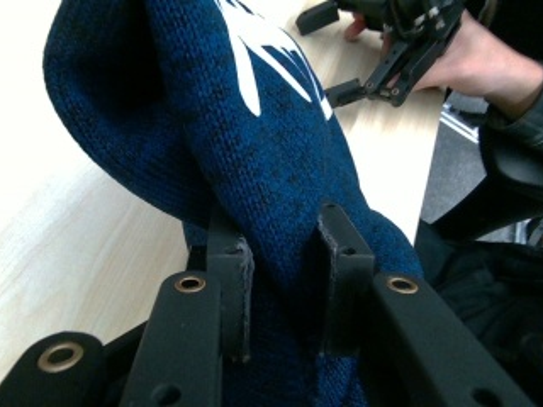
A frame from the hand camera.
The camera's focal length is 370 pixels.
the point at <494, 251> vs the point at <270, 258> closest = The point at <270, 258>
the point at <540, 260> distance to camera = 18.0 in
more distant of the point at <531, 161> / the point at <33, 39> = The point at <531, 161>
closer to camera (the point at <404, 187> vs the point at <109, 256>) = The point at <109, 256>
distance the point at <109, 256> to the point at <404, 187> = 10.7 in
